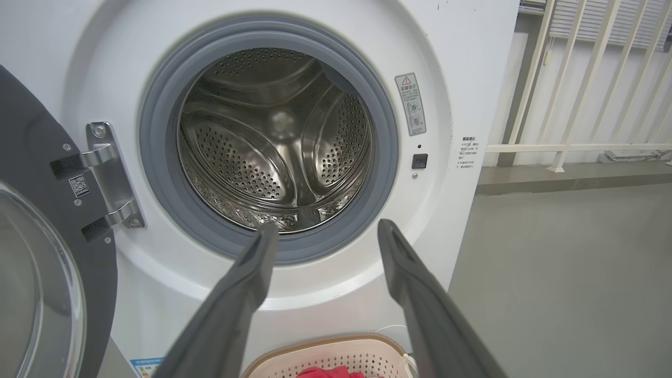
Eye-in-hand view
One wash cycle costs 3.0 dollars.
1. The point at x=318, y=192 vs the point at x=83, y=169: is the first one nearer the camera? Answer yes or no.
No.
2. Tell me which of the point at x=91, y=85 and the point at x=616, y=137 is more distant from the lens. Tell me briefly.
I think the point at x=616, y=137.
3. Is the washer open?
Yes, it's open.
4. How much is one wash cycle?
One wash cycle costs 3.0 dollars.
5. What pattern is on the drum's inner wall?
Small round holes.
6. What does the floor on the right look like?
Smooth, plain grey.
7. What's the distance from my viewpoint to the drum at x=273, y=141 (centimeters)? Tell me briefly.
Close to 69.1 cm.
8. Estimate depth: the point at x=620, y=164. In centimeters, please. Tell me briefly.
The point at x=620, y=164 sits about 165.1 cm away.
